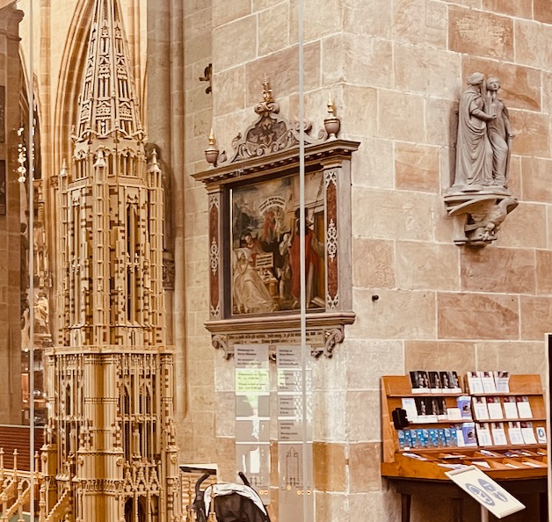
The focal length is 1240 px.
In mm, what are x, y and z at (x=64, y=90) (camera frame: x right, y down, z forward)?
(-674, -543, 3954)

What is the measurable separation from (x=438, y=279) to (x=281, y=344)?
6.03ft

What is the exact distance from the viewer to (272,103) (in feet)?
40.2

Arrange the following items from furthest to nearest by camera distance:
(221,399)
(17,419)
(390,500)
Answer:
1. (390,500)
2. (221,399)
3. (17,419)

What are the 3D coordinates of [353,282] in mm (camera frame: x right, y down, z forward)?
(733, 209, 11836)

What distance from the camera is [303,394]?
15.5 ft

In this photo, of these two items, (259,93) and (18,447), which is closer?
(18,447)

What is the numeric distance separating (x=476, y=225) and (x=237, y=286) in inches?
97.4

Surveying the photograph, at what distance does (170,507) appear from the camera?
162 inches

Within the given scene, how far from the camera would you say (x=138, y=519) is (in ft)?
13.2

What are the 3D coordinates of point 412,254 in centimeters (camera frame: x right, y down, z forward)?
(134, -6, 1232)

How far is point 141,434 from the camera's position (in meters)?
4.08

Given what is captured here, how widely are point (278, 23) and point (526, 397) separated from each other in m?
4.59

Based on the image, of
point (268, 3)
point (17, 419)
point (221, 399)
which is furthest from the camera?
point (268, 3)

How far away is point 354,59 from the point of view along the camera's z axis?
12057mm

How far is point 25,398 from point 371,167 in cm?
854

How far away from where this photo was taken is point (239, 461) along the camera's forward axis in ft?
22.1

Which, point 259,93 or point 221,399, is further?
point 259,93

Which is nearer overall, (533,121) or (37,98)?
(37,98)

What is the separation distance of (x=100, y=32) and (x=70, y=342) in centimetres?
103

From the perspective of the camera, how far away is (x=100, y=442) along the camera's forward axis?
4016 mm

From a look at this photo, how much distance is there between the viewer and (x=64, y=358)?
13.2 feet

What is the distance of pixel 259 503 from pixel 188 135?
8.92 ft
